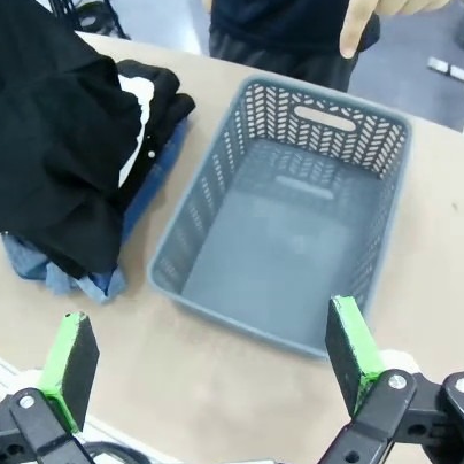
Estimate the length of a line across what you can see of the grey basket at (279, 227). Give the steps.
Actual size: about 31.7 cm
Edges: (242, 329), (336, 92)
Size in pixels = sqrt((336 - 242)^2 + (329 - 92)^2) = 255 px
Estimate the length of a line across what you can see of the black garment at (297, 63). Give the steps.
Actual size: about 33.3 cm
Edges: (209, 45), (350, 74)
Size in pixels = sqrt((350 - 209)^2 + (74 - 45)^2) = 144 px
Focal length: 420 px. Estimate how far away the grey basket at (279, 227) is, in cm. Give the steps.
Depth = focal length * actual size / size in pixels = 420 * 31.7 / 255 = 52.2 cm
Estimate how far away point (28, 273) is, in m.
0.527
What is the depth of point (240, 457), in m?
0.434
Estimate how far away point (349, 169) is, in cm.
59.0
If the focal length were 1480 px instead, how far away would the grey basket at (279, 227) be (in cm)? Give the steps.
Depth = focal length * actual size / size in pixels = 1480 * 31.7 / 255 = 184.0 cm
